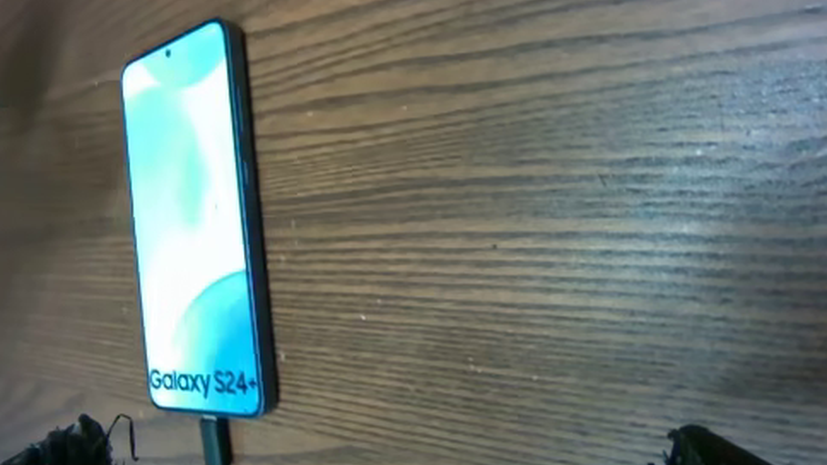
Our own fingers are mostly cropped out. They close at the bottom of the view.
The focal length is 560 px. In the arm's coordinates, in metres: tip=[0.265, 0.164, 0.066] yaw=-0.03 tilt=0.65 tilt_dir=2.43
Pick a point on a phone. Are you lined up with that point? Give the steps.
Phone: at (204, 286)
Spot straight below the gripper: (537, 362)
Gap right in the picture ≈ -0.135 m
Gap up in the picture ≈ 0.014 m
Picture right, in the arm's axes = (cos(yaw), sin(yaw)) = (cos(-0.03), sin(-0.03)) = (1.000, -0.030)
Picture up, in the arm's axes = (-sin(yaw), cos(yaw)) = (0.030, 1.000)
Move = gap right * picture right + gap up * picture up = -0.135 * (1.000, -0.030) + 0.014 * (0.030, 1.000) = (-0.135, 0.018) m
New position = tip + move = (0.265, 0.164) + (-0.135, 0.018) = (0.130, 0.182) m
Distance to move = sqrt((-0.135)^2 + 0.018^2) = 0.136 m
Lined up (within 0.02 m)? 0.136 >= 0.02, so no
